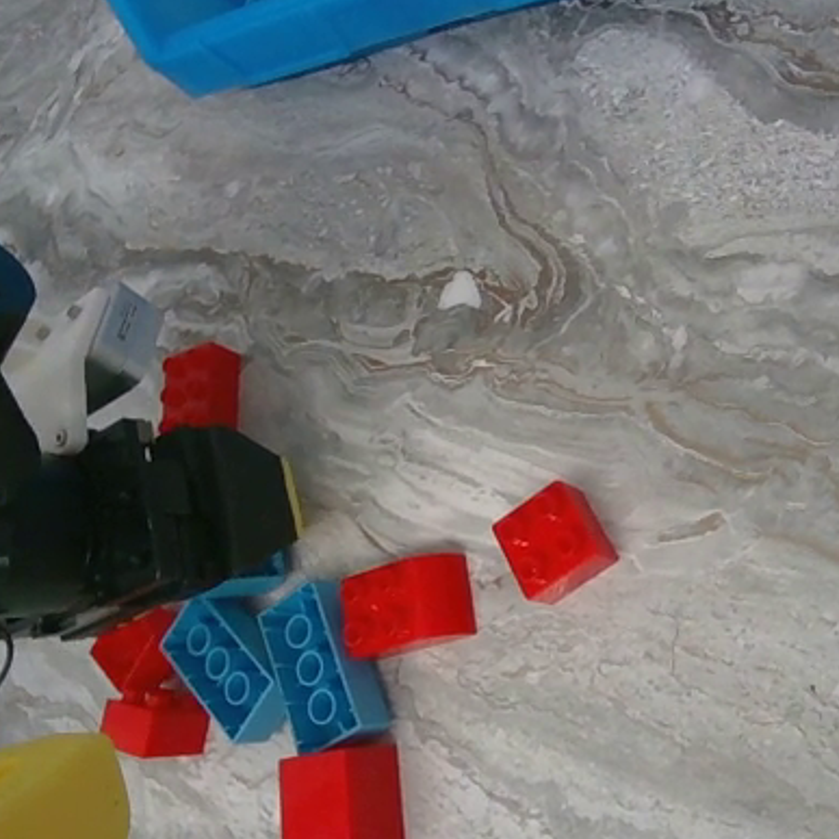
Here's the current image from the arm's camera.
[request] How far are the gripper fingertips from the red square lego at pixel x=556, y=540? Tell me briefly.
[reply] Looks like 199 mm.
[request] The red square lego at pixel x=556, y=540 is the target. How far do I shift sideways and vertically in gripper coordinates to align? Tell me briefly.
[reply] The gripper should go 9 mm right and 83 mm down.
